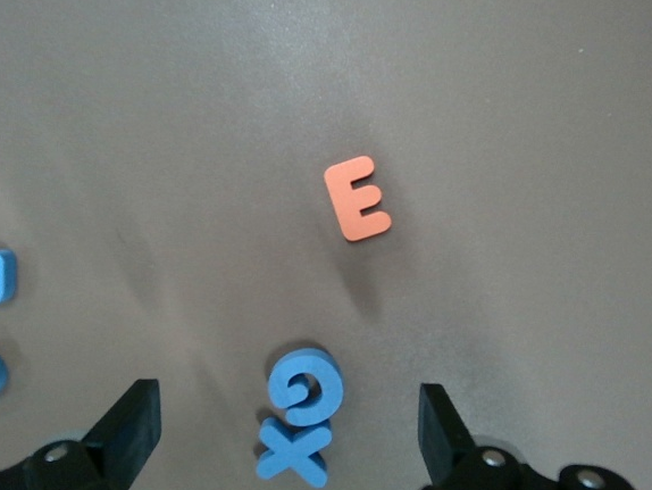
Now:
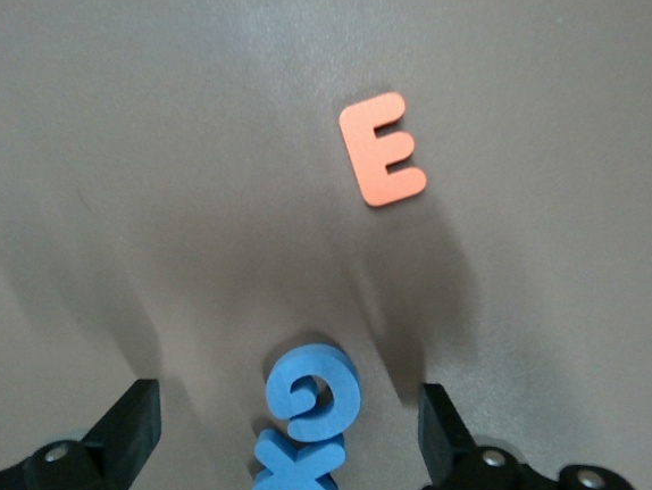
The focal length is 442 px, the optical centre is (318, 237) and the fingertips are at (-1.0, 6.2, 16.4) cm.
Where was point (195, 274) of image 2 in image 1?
[210, 294]
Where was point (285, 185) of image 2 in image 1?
[282, 224]
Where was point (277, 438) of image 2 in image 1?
[277, 424]
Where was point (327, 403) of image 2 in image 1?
[317, 395]
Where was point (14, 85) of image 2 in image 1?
[66, 146]
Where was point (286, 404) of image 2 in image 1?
[285, 396]
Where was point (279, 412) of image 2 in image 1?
[279, 403]
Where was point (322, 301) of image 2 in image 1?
[311, 314]
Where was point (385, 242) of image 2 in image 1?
[361, 268]
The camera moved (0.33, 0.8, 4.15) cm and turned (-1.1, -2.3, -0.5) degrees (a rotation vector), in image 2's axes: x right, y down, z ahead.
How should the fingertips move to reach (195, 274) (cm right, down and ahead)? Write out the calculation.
Match in image 1: (210, 294)
Lens distortion: small
Without the rotation = (210, 294) rotated by (1.1, 2.3, 0.5) degrees = (228, 284)
Parallax in x = 228 - 195 = 33 px
Pixels from centre = 228 - 318 = -90 px
Depth = (focal length × move right - pixels from centre × move ahead) / parallax = (442 × 0.33 - (-90) × 4.15) / 33 = (145.86 - (-373.5)) / 33 = 519.36 / 33 = 15.7 cm
Right of the camera = (x - centre x) × depth / focal length = (195 - 318) × 15.7 / 442 = -4.4 cm
Down from the camera = (y - centre y) × depth / focal length = (274 - 237) × 15.7 / 442 = 1.3 cm
From the fingertips = (right, down, depth) - fingertips = (-4.4, 1.3, 15.7) - (-1.0, 6.2, 16.4) = (-3.4, -4.9, -0.7) cm
Between the fingers? no
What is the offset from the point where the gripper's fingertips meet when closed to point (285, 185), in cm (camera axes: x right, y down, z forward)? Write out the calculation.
Match in image 1: (282, 224)
Lens distortion: small
Without the rotation = (282, 224) rotated by (1.1, 2.3, 0.5) degrees = (300, 215)
Parallax in y = 215 - 185 = 30 px
Pixels from centre = 215 - 237 = -22 px
Depth = (focal length × move down - pixels from centre × move ahead) / parallax = (442 × 0.8 - (-22) × 4.15) / 30 = (353.6 - (-91.3)) / 30 = 444.9 / 30 = 14.8 cm
Right of the camera = (x - centre x) × depth / focal length = (285 - 318) × 14.8 / 442 = -1.1 cm
Down from the camera = (y - centre y) × depth / focal length = (185 - 237) × 14.8 / 442 = -1.7 cm
From the fingertips = (right, down, depth) - fingertips = (-1.1, -1.7, 14.8) - (-1.0, 6.2, 16.4) = (-0.1, -7.9, -1.6) cm
Between the fingers? no
